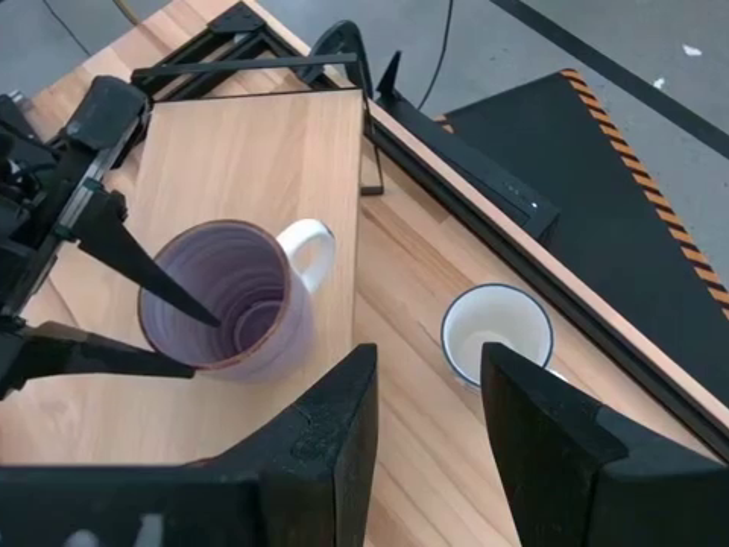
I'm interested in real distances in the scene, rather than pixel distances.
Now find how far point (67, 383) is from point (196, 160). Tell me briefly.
Point (196, 160) and point (67, 383) sit about 296 mm from each other.
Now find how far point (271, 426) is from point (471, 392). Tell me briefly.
Point (471, 392) and point (271, 426) sit about 432 mm from each other.
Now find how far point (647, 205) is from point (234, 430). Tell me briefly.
Point (234, 430) and point (647, 205) sit about 1476 mm from each other.
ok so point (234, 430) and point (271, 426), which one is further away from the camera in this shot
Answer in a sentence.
Of point (234, 430) and point (271, 426), the one with the larger depth is point (234, 430).
